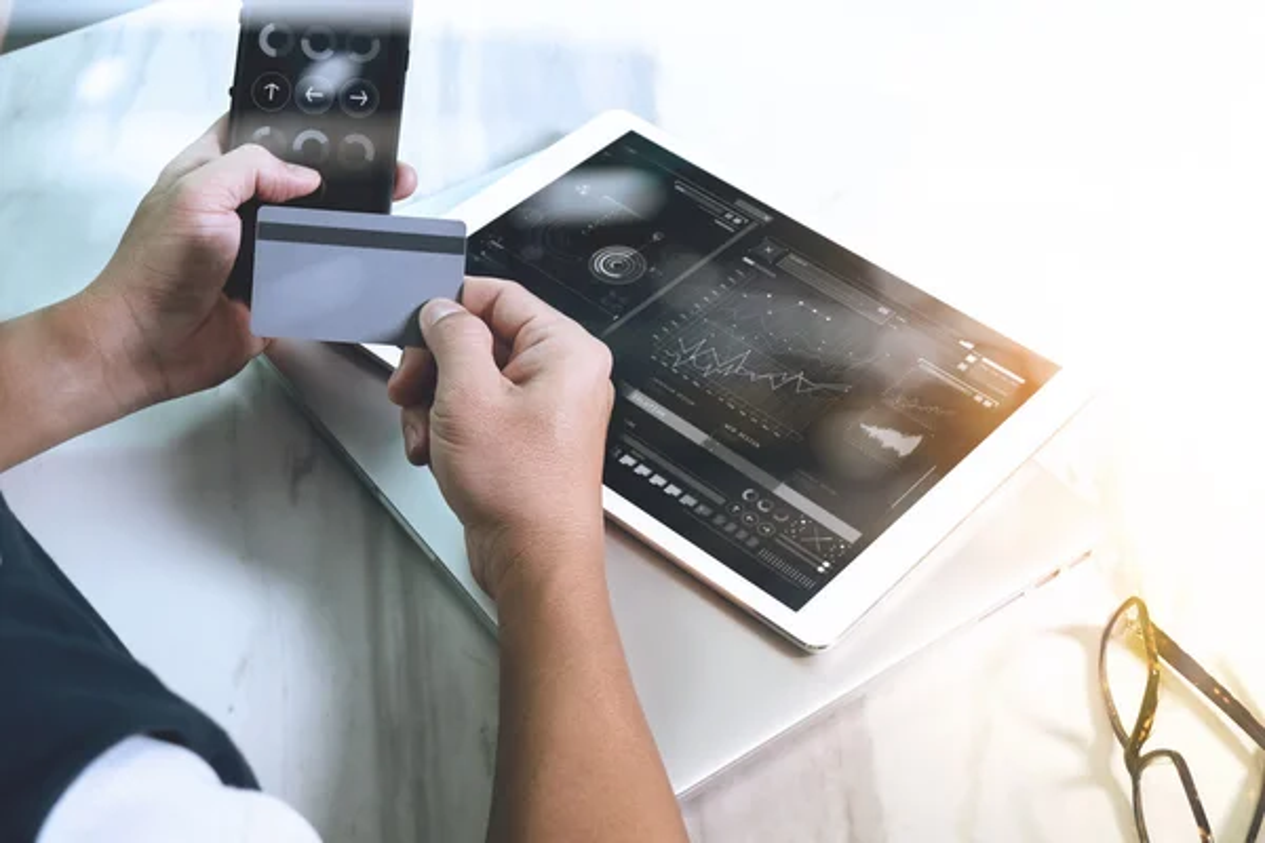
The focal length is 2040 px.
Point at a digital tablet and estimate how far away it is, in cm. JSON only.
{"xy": [762, 378], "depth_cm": 91.8}
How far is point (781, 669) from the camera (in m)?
0.842
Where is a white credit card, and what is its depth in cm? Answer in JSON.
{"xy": [351, 275], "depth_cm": 84.2}
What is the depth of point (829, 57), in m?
1.131
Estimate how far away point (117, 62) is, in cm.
108.2
